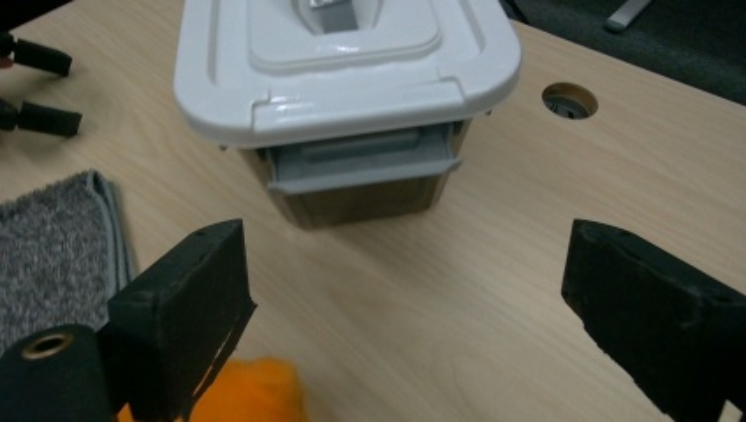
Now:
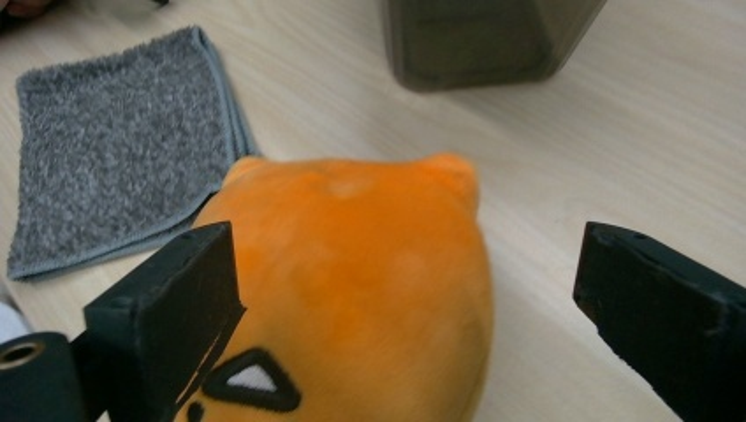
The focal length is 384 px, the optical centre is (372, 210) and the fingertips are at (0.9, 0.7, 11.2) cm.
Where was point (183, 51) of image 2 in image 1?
[77, 197]
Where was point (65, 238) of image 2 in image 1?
out of view
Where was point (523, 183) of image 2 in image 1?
[395, 326]
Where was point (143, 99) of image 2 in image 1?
[30, 252]
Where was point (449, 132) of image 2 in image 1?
[331, 272]
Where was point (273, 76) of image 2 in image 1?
[168, 214]
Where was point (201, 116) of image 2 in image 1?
[87, 269]
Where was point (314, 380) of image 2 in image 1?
out of view
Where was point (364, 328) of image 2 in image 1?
out of view
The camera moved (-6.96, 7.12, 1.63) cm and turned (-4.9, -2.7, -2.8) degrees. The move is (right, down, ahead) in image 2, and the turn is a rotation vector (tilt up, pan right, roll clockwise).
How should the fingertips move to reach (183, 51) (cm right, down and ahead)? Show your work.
Match in image 1: (77, 197)
Lens distortion: small
With the camera's turn undone = (77, 197) rotated by (4.9, 2.7, 2.8) degrees = (104, 151)
Parallax in y = 151 − 51 = 100 px
Pixels from centre = 151 − 210 = -59 px
Depth = (focal length × move down − pixels from centre × move ahead) ÷ parallax = (384 × 7.12 − (-59) × 1.63) ÷ 100 = (2734.08 − (-96.17)) ÷ 100 = 2830.25 ÷ 100 = 28.3 cm
Right of the camera = (x − centre x) × depth ÷ focal length = (183 − 372) × 28.3 ÷ 384 = -13.9 cm
Down from the camera = (y − centre y) × depth ÷ focal length = (51 − 210) × 28.3 ÷ 384 = -11.7 cm
From the fingertips = (right, down, depth) − fingertips = (-13.9, -11.7, 28.3) − (0.9, 0.7, 11.2) = (-14.8, -12.4, 17.1) cm
Between the fingers? no
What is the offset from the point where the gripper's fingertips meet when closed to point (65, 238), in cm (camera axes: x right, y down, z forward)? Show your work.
Match in image 1: out of view, so can't triangulate
Depth by eye ≈ 22.8 cm
Right of the camera ≈ -18.4 cm
Down from the camera ≈ 1.7 cm
From the fingertips = (right, down, depth) − fingertips = (-18.4, 1.7, 22.8) − (0.9, 0.7, 11.2) = (-19.3, 1.0, 11.6) cm
Between the fingers? no
